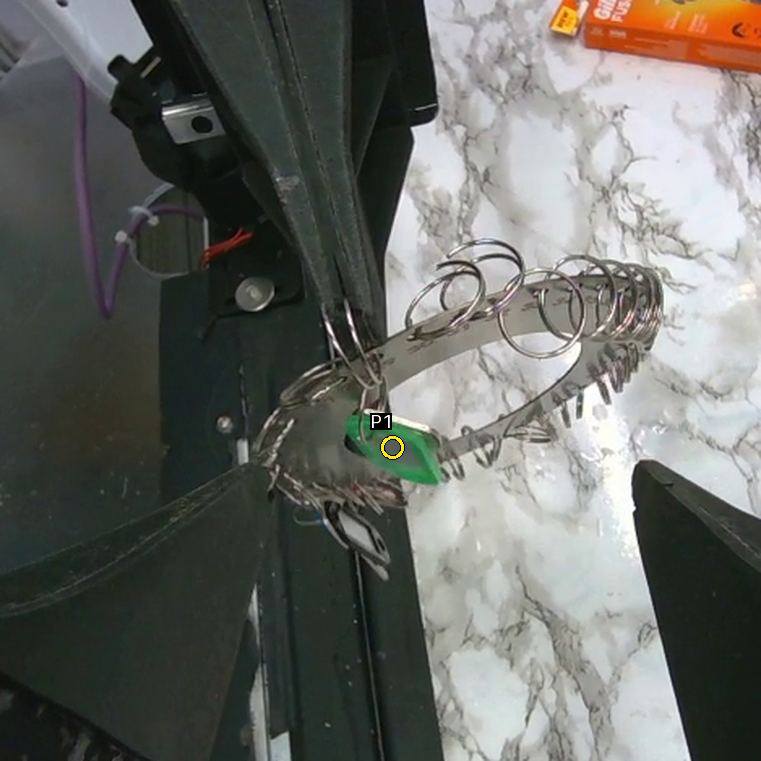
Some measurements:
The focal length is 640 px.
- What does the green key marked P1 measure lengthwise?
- 0.028 m.
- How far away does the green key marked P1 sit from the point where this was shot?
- 0.169 m.
